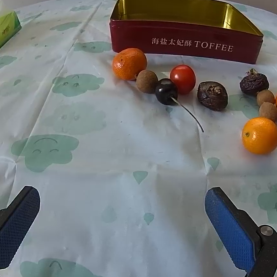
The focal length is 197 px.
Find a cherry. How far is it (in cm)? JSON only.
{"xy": [166, 91], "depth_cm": 18.9}
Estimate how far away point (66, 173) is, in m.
0.162
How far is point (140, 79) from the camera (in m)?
0.205
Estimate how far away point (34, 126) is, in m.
0.198
